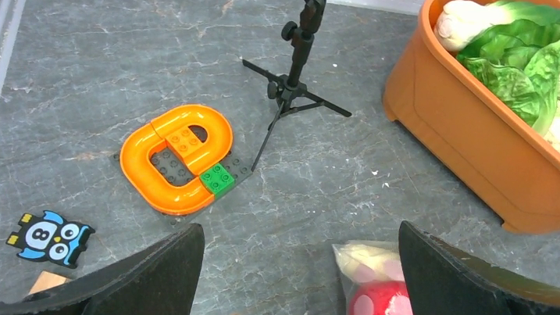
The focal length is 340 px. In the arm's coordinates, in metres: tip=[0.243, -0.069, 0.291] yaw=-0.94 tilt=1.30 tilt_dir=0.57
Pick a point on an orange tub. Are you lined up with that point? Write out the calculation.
Orange tub: at (539, 193)
Spot straight below the gripper: (248, 297)
Offset right in the picture ≈ 0.349 m
Offset up in the picture ≈ 0.122 m
Picture right, in the arm's axes = (cos(yaw), sin(yaw)) = (cos(-0.94), sin(-0.94)) = (0.590, -0.808)
Picture up, in the arm's axes = (-sin(yaw), cos(yaw)) = (0.808, 0.590)
Move = offset right × picture right + offset up × picture up = 0.349 × (0.590, -0.808) + 0.122 × (0.808, 0.590) = (0.304, -0.210) m
Target = tip + move = (0.243, -0.069) + (0.304, -0.210) = (0.547, -0.279) m
Distance to move = √(0.304² + (-0.210)²) = 0.369 m
Lined up (within 0.02 m)? 0.369 ≥ 0.02, so no
